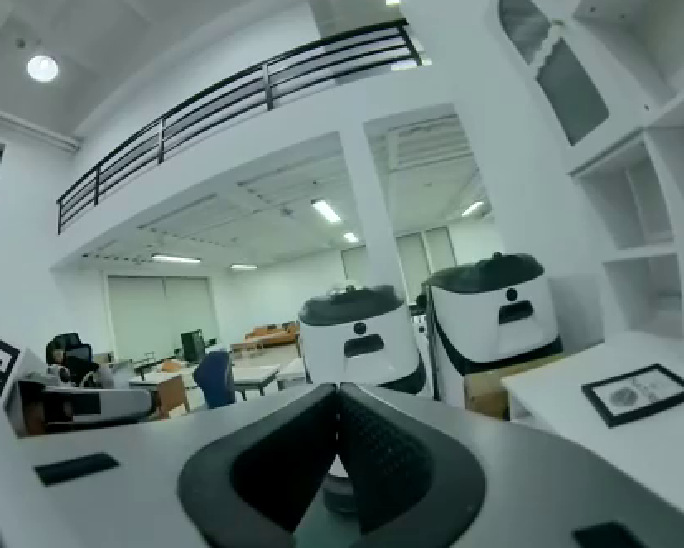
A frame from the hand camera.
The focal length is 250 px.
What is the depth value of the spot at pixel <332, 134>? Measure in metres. 1.865
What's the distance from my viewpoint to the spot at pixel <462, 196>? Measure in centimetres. 467.1
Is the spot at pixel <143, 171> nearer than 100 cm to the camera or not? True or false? False.
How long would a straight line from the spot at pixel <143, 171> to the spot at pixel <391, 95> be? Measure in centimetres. 298.1
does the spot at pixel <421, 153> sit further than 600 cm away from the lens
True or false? False.
